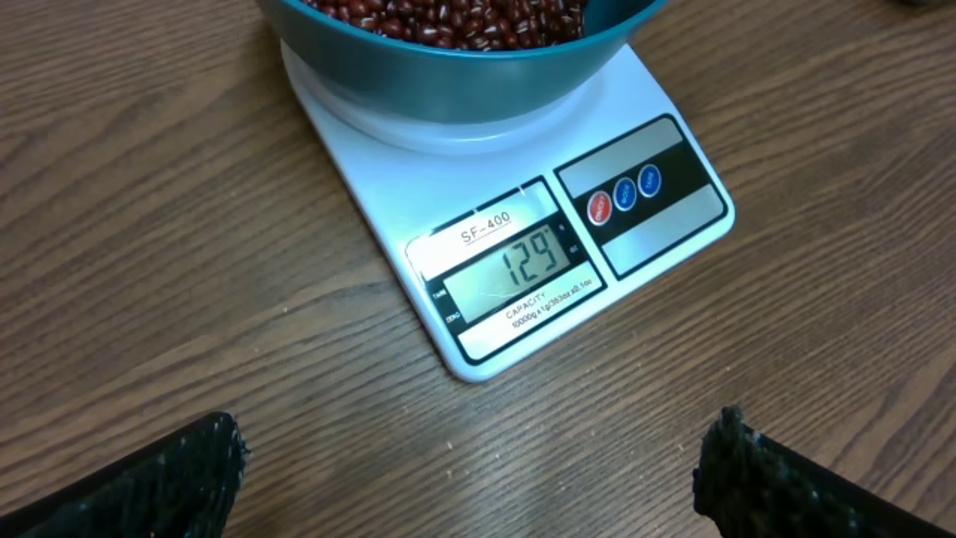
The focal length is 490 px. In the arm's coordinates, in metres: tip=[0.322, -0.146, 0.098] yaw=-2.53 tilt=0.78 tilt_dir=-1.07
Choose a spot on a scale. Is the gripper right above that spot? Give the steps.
Scale: pixel (508, 239)
Where the gripper would land: (448, 435)
Gap right in the picture ≈ 0.022 m
Gap up in the picture ≈ 0.078 m
Picture right, in the arm's axes = (cos(yaw), sin(yaw)) = (cos(-2.53), sin(-2.53)) = (-0.819, -0.574)
Picture up, in the arm's axes = (-sin(yaw), cos(yaw)) = (0.574, -0.819)
Move = gap right * picture right + gap up * picture up = 0.022 * (-0.819, -0.574) + 0.078 * (0.574, -0.819) = (0.027, -0.077) m
Target = tip + move = (0.322, -0.146) + (0.027, -0.077) = (0.349, -0.223) m
Length of the move = sqrt(0.027^2 + (-0.077)^2) = 0.082 m
Lined up (within 0.02 m)? 0.082 >= 0.02, so no
